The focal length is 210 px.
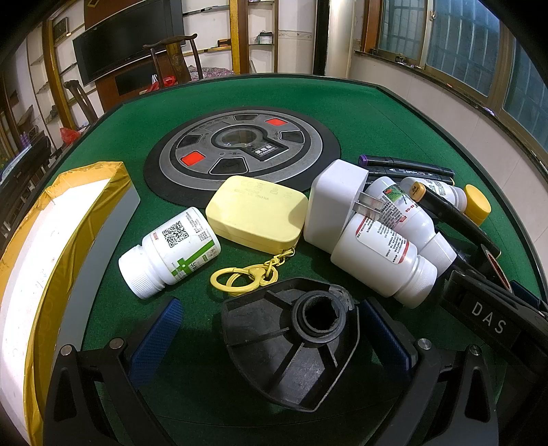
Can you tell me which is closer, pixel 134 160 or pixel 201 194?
pixel 201 194

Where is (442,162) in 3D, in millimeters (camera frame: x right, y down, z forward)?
(258, -111, 222)

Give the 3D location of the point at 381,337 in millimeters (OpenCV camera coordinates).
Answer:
(52, 47, 81)

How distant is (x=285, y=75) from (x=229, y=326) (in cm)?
61.8

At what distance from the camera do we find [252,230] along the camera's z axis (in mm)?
124

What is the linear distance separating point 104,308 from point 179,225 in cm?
8.6

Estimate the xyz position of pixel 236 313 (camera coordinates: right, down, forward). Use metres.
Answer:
(-0.016, 0.036, 0.094)

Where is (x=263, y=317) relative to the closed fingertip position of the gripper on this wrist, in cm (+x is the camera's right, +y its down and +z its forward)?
(-0.3, 0.3, -3.7)

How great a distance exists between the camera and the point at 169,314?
92mm

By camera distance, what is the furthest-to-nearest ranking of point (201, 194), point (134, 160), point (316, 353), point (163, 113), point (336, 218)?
point (163, 113)
point (134, 160)
point (201, 194)
point (336, 218)
point (316, 353)

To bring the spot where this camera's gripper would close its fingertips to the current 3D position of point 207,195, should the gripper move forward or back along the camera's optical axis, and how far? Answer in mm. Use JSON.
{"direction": "forward", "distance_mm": 39}

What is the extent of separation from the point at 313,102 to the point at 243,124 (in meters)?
0.163

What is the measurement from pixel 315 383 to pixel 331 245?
76mm

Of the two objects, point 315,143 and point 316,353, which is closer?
point 316,353

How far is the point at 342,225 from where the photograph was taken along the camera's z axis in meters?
0.106

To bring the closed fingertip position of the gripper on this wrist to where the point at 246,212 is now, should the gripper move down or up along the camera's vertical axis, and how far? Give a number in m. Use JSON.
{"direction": "up", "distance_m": 0.050}

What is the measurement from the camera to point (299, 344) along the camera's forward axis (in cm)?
8.5

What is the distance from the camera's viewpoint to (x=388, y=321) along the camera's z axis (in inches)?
3.21

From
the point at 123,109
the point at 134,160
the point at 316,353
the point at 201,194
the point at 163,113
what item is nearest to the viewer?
the point at 316,353

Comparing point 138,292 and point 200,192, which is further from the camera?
point 200,192

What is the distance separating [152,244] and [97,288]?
0.071 m

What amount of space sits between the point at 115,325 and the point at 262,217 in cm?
12.3

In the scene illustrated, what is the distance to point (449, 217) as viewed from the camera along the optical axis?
0.107m

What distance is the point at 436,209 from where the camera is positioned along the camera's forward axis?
10.9cm

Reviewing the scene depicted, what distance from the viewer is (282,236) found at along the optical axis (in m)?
0.122

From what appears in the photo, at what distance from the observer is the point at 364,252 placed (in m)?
0.099

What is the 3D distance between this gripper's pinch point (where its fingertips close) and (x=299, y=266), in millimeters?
25
